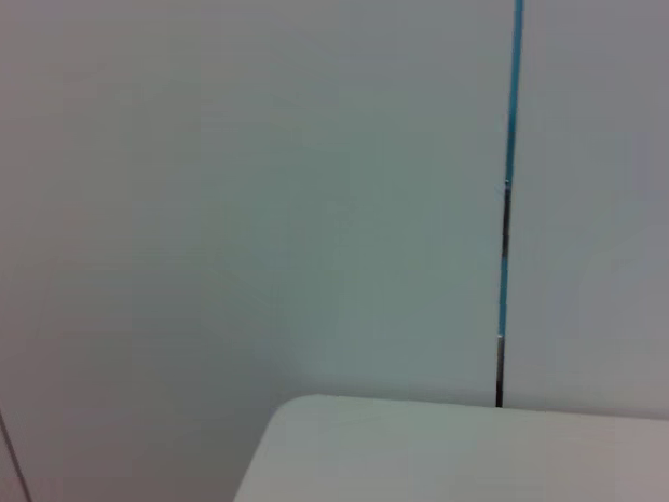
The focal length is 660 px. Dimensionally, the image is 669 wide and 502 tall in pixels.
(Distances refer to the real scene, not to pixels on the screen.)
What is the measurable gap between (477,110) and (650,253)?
13.5cm

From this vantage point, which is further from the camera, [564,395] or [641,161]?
[564,395]

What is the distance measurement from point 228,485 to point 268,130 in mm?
303

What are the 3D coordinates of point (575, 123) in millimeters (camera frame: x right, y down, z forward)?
(136, -72, 374)

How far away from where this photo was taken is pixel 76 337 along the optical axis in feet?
1.672

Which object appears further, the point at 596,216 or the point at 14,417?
the point at 14,417

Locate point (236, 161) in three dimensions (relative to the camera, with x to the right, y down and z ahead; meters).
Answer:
(-0.063, -0.058, 0.425)

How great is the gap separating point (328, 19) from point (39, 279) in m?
0.289

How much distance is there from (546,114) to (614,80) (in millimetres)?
38

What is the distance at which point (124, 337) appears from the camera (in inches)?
19.72

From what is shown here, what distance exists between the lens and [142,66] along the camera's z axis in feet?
1.347

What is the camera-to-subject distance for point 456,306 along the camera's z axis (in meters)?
0.438

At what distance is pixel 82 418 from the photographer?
0.543m

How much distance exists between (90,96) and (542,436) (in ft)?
1.179

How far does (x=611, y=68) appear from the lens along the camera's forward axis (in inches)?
14.08

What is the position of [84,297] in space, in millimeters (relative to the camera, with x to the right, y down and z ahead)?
(-186, 35, 493)

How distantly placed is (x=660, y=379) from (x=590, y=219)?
123mm

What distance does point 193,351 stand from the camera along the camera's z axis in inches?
19.48

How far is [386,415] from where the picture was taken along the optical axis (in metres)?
0.441

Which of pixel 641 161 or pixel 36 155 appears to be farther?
pixel 36 155

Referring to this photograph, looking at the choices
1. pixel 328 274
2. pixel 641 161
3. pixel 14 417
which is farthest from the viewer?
pixel 14 417

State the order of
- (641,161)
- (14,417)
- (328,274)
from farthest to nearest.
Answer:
(14,417) → (328,274) → (641,161)

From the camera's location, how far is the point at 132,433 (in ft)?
1.774
